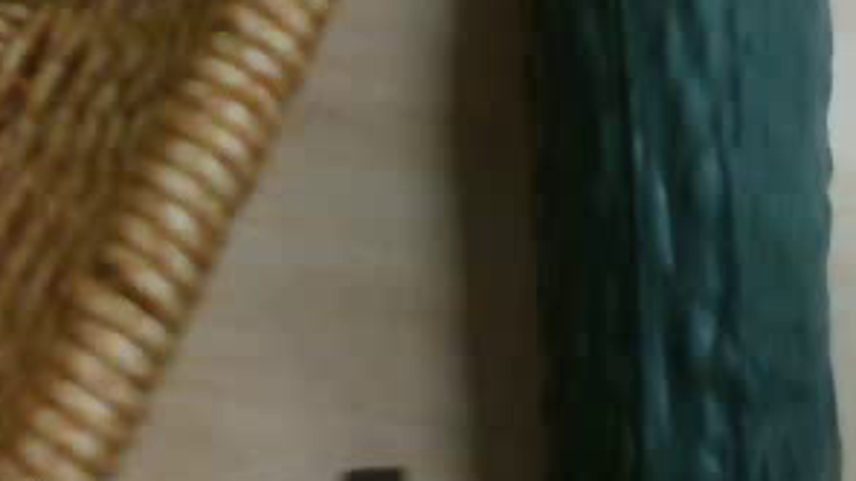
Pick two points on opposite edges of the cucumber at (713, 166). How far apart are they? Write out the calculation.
Real size ≈ 3.5 cm
Edges: (533, 171), (832, 163)
Size in pixels = √((832 − 533)² + (171 − 163)²) = 299 px
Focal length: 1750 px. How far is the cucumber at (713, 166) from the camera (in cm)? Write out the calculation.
Distance = focal length × real size / size in pixels = 1750 × 3.5 / 299 = 20.5 cm
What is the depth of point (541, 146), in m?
0.21
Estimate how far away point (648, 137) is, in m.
0.19
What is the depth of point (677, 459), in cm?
18.4
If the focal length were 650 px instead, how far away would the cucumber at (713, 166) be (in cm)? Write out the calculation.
Distance = focal length × real size / size in pixels = 650 × 3.5 / 299 = 7.6 cm
